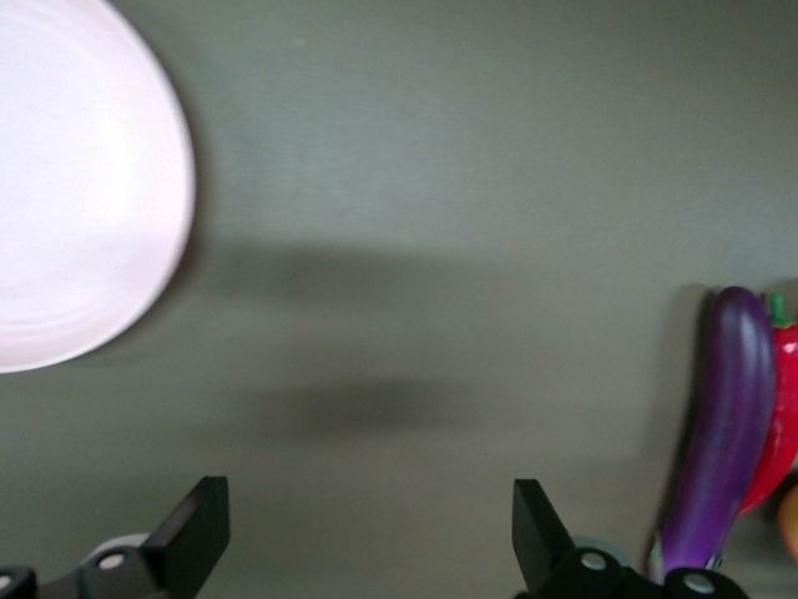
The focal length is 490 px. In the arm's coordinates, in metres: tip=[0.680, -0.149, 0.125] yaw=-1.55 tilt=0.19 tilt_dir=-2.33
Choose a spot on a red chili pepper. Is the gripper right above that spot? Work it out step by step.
Red chili pepper: pixel (779, 449)
Spot straight below the gripper: (356, 362)
Offset right in the picture ≈ 0.277 m
Offset up in the picture ≈ -0.072 m
Picture right, in the arm's axes = (cos(yaw), sin(yaw)) = (cos(-1.55), sin(-1.55)) = (0.021, -1.000)
Picture up, in the arm's axes = (-sin(yaw), cos(yaw)) = (1.000, 0.021)
Move = offset right × picture right + offset up × picture up = 0.277 × (0.021, -1.000) + (-0.072) × (1.000, 0.021) = (-0.066, -0.279) m
New position = tip + move = (0.680, -0.149) + (-0.066, -0.279) = (0.614, -0.428) m
Distance to move = √((-0.066)² + (-0.279)²) = 0.287 m
Lined up (within 0.02 m)? 0.287 ≥ 0.02, so no
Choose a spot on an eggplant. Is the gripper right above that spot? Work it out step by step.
Eggplant: pixel (738, 373)
Spot straight below the gripper: (356, 362)
Offset right in the picture ≈ 0.231 m
Offset up in the picture ≈ -0.012 m
Picture right, in the arm's axes = (cos(yaw), sin(yaw)) = (cos(-1.55), sin(-1.55)) = (0.021, -1.000)
Picture up, in the arm's axes = (-sin(yaw), cos(yaw)) = (1.000, 0.021)
Move = offset right × picture right + offset up × picture up = 0.231 × (0.021, -1.000) + (-0.012) × (1.000, 0.021) = (-0.007, -0.231) m
New position = tip + move = (0.680, -0.149) + (-0.007, -0.231) = (0.673, -0.380) m
Distance to move = √((-0.007)² + (-0.231)²) = 0.231 m
Lined up (within 0.02 m)? 0.231 ≥ 0.02, so no
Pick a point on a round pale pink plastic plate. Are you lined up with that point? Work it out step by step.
Round pale pink plastic plate: pixel (97, 165)
Spot straight below the gripper: (356, 362)
Offset right in the picture ≈ -0.127 m
Offset up in the picture ≈ 0.116 m
Picture right, in the arm's axes = (cos(yaw), sin(yaw)) = (cos(-1.55), sin(-1.55)) = (0.021, -1.000)
Picture up, in the arm's axes = (-sin(yaw), cos(yaw)) = (1.000, 0.021)
Move = offset right × picture right + offset up × picture up = -0.127 × (0.021, -1.000) + 0.116 × (1.000, 0.021) = (0.113, 0.129) m
New position = tip + move = (0.680, -0.149) + (0.113, 0.129) = (0.793, -0.020) m
Distance to move = √(0.113² + 0.129²) = 0.171 m
Lined up (within 0.02 m)? 0.171 ≥ 0.02, so no
